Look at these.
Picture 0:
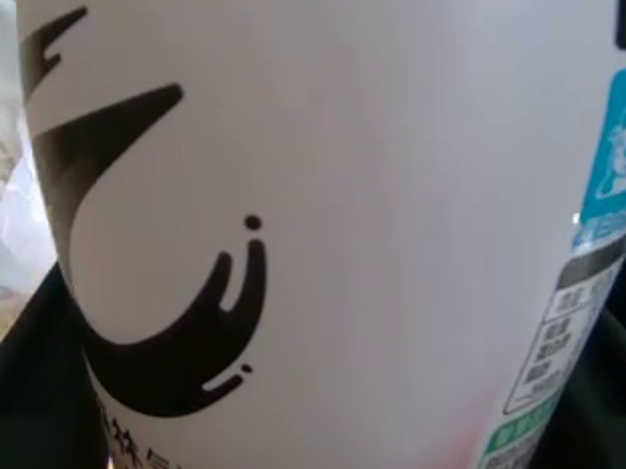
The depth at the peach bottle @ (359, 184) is 5.5 centimetres.
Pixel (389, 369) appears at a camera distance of 6.3 centimetres.
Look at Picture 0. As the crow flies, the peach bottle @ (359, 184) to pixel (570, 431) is 4.9 centimetres.
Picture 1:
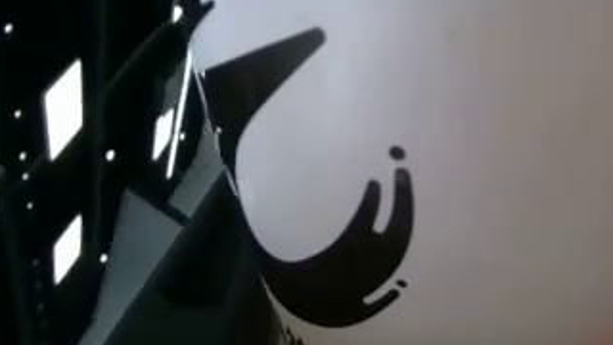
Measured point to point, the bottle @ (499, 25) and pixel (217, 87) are 3.2 centimetres apart.
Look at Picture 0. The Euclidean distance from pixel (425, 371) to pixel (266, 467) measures 2.1 centimetres.
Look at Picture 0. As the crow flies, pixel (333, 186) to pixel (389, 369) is 1.9 centimetres.
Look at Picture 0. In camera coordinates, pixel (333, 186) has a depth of 5.6 centimetres.
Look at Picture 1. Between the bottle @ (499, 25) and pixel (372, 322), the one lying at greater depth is pixel (372, 322).
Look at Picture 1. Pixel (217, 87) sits 7.0 centimetres from the camera.
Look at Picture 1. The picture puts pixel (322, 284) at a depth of 7.3 centimetres.
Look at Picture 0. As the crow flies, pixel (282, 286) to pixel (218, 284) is 0.6 centimetres.
